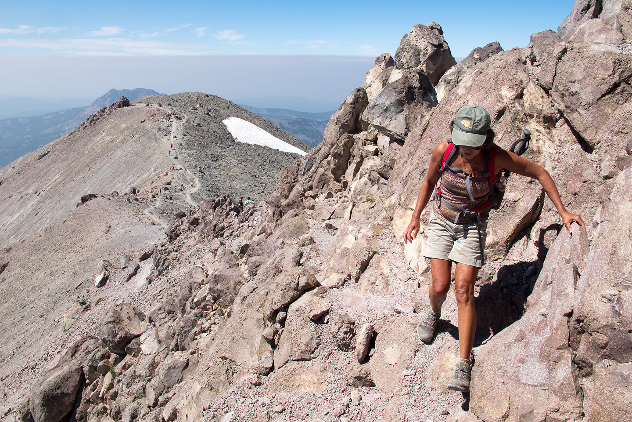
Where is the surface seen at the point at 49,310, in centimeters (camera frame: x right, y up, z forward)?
(-1340, -498, 1839)

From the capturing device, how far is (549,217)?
5.74 metres

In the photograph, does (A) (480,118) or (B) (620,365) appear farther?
(A) (480,118)

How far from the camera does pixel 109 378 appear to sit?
10430 mm

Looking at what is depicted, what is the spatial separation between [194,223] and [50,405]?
9906mm

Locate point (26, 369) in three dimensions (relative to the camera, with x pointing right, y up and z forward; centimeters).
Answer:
(-1098, -598, 1388)

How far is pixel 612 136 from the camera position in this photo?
509 cm

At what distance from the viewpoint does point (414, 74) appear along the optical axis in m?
12.4

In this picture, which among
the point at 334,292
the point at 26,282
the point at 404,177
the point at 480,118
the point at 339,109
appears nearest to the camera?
the point at 480,118

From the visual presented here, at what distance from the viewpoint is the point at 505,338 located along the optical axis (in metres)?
4.61

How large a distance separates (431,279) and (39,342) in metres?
17.2

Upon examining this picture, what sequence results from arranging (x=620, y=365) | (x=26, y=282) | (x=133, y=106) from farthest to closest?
1. (x=133, y=106)
2. (x=26, y=282)
3. (x=620, y=365)

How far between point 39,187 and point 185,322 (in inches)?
1969

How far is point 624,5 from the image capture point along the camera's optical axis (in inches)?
285

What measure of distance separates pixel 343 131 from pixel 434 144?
6.89 metres

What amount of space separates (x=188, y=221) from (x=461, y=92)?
49.6 ft

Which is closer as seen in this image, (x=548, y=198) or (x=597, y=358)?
(x=597, y=358)

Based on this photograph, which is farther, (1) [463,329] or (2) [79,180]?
(2) [79,180]

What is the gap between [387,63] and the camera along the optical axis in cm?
1530

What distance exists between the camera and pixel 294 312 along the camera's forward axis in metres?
6.76

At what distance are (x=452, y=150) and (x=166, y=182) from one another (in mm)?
32563

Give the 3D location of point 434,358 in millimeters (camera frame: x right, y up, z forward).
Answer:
(1715, -2121, 5285)

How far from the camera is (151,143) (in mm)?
42562
